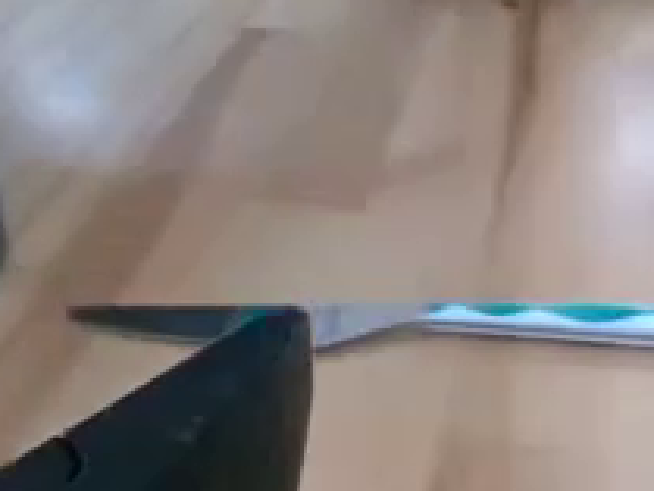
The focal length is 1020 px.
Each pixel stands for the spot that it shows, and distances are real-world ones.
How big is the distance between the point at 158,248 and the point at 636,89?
0.745 ft

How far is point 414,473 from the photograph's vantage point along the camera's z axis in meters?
0.270

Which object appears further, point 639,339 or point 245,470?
point 639,339

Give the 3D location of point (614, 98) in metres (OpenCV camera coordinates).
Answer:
(0.129, -0.066, 0.438)

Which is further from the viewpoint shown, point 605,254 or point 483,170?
point 483,170

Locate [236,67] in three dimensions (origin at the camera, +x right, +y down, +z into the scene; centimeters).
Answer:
(-4.0, -8.3, 47.5)

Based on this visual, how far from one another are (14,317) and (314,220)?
0.104m

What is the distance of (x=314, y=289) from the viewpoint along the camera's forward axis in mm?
337

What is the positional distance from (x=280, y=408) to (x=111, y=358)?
0.746 ft

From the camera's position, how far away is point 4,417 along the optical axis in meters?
0.297

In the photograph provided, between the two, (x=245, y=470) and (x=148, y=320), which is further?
(x=148, y=320)

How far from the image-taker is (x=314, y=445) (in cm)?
28.1

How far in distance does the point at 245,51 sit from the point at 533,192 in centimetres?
17.6

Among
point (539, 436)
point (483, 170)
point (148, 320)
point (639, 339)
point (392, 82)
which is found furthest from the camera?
point (392, 82)

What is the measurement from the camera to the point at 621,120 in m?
0.421

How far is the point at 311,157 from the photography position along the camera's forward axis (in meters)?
0.406

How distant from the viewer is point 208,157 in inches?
16.09

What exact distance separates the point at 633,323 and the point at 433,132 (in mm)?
142

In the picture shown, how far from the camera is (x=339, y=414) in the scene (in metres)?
0.289

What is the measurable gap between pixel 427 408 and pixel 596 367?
53 mm

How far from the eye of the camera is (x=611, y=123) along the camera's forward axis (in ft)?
1.374

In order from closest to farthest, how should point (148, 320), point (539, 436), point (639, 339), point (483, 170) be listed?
point (539, 436)
point (639, 339)
point (148, 320)
point (483, 170)

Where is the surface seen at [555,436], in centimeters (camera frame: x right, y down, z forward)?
(6.3, 5.3, 27.7)
